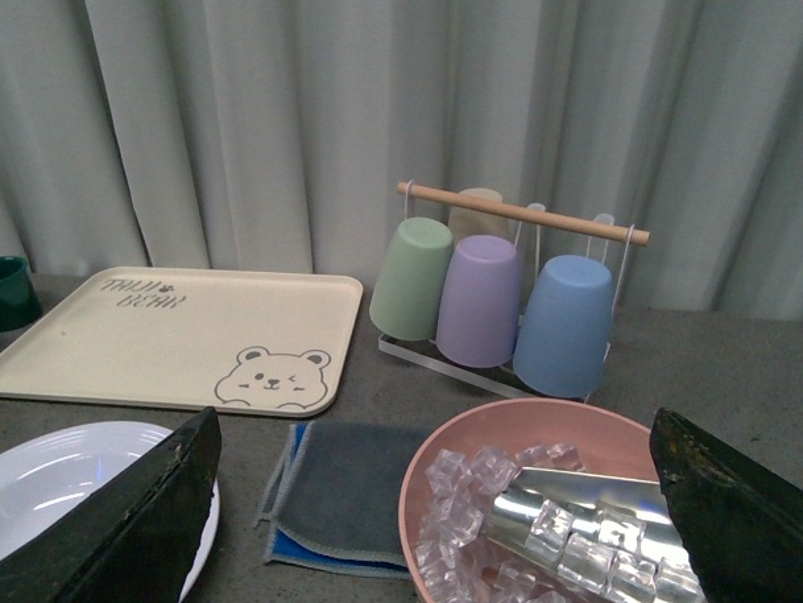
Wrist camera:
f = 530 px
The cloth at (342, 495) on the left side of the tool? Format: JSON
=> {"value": true}
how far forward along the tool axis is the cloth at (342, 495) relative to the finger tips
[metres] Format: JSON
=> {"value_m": 0.206}
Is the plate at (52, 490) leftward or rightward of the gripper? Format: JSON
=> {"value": "left"}
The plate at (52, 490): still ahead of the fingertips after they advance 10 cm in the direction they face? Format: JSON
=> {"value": true}
